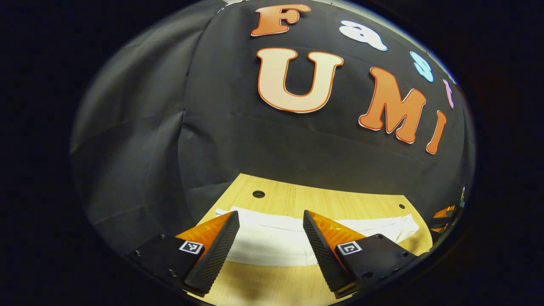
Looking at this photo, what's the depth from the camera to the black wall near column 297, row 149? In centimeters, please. about 60.6 centimetres
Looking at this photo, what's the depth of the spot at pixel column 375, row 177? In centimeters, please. about 57.1 centimetres
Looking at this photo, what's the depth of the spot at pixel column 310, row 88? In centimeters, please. about 44.1 centimetres
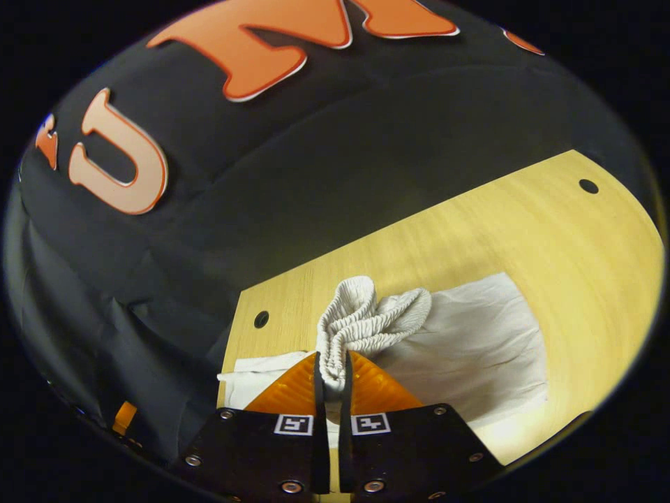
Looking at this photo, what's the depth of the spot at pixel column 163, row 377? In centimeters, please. about 41.7 centimetres
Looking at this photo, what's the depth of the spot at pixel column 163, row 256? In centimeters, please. about 31.7 centimetres
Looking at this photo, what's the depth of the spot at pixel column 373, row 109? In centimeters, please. about 23.1 centimetres
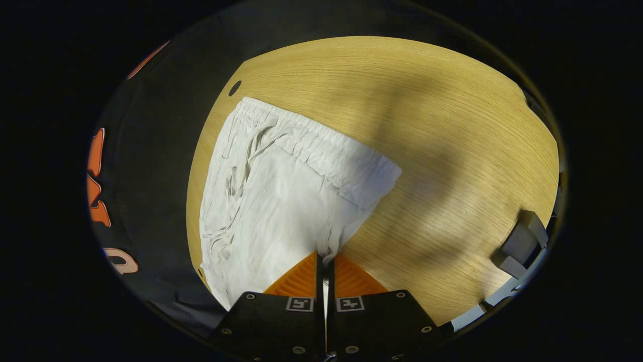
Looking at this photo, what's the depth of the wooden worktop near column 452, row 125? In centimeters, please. about 9.5 centimetres
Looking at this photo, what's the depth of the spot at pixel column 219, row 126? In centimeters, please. about 32.1 centimetres
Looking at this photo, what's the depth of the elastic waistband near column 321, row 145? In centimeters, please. about 15.5 centimetres
